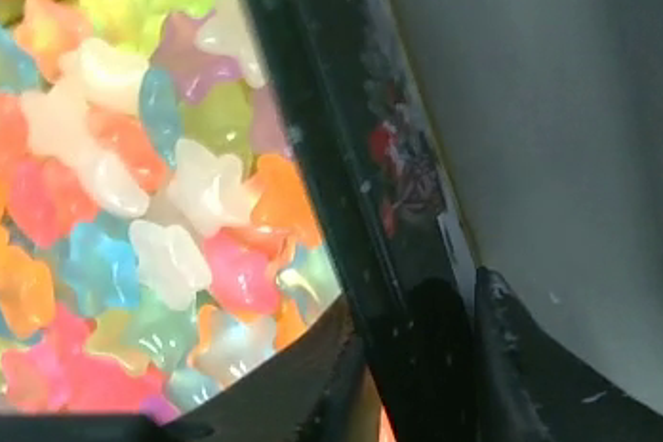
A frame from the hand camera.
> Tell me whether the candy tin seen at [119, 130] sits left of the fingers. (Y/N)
Y
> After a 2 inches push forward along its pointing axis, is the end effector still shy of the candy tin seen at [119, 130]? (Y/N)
N
